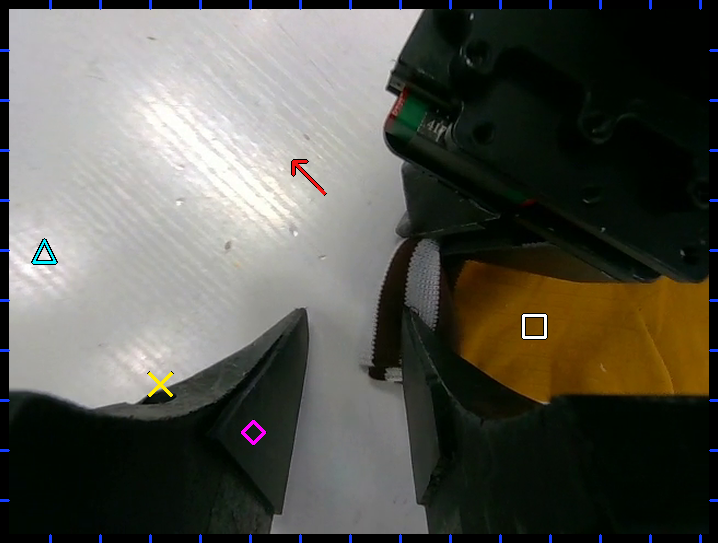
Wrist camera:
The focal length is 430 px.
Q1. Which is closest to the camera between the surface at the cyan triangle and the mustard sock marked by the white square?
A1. surface at the cyan triangle

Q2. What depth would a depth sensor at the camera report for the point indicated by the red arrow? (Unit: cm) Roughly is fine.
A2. 16

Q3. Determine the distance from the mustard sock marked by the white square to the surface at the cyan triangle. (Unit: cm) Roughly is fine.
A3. 18

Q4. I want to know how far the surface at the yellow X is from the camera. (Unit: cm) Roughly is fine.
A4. 15

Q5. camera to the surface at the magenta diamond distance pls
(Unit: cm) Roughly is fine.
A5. 8

